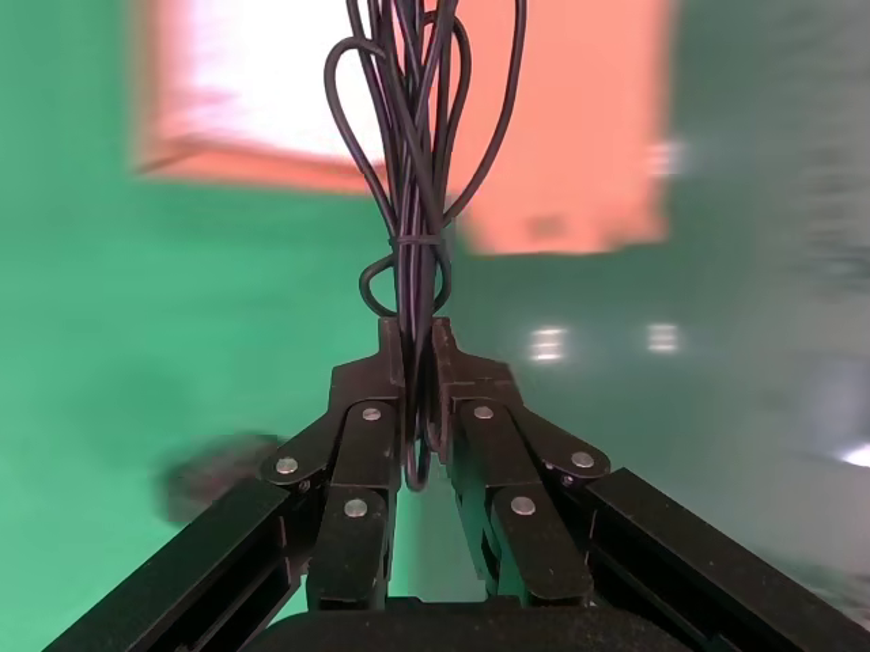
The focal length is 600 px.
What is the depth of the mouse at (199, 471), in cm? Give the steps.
Actual size ≈ 7.0 cm
Opposite edges: (157, 502), (254, 433)
Apparent size = √((254 - 157)² + (502 - 433)²) = 119 px
Distance = focal length × actual size / apparent size = 600 × 7.0 / 119 = 35.3 cm
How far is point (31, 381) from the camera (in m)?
0.296
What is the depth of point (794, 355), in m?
0.830
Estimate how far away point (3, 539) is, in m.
0.292
